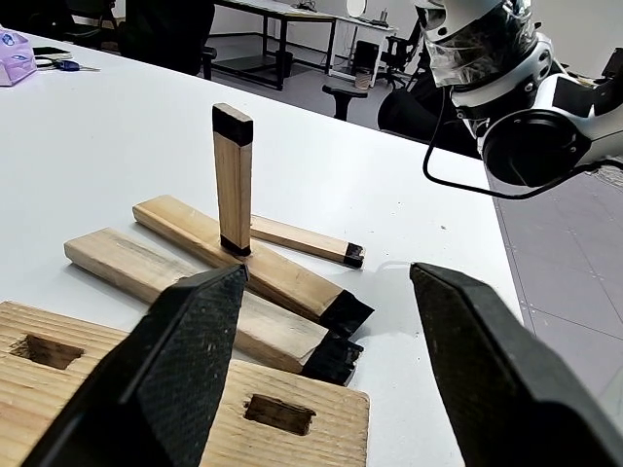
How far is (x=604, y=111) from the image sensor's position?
214 mm

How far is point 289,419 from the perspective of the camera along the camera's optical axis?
168 millimetres

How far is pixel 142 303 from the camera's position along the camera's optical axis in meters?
0.222

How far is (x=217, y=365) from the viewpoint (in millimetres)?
78

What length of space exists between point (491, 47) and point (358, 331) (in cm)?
23.8

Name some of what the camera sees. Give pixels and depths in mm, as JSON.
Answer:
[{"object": "short crossbar", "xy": [234, 179], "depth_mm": 206}]

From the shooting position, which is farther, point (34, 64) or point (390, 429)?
point (34, 64)

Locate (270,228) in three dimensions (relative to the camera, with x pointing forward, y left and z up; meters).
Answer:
(0.300, 0.050, 0.024)

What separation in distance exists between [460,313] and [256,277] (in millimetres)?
193

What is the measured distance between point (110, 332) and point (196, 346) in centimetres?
15.2

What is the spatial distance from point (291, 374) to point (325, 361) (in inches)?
0.98

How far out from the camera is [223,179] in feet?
0.692

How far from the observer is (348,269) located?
11.76 inches

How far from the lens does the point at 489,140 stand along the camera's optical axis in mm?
244

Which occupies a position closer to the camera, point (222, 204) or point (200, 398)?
point (200, 398)

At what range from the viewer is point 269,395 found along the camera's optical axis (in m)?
0.169

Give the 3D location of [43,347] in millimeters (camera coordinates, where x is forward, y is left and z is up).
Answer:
(169, 159, -56)

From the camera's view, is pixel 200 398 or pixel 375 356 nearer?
pixel 200 398
